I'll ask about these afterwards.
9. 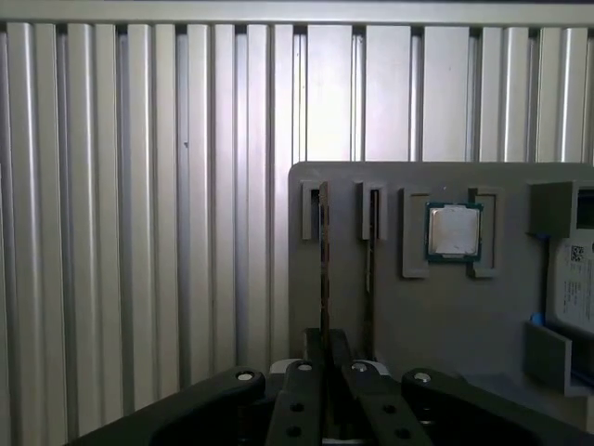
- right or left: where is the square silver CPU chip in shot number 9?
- right
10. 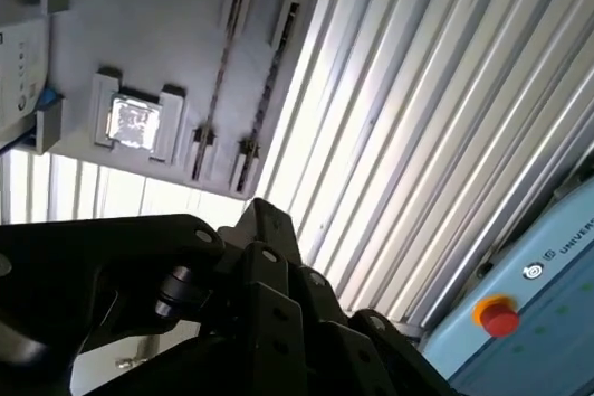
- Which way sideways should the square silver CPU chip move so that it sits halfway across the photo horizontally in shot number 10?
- right
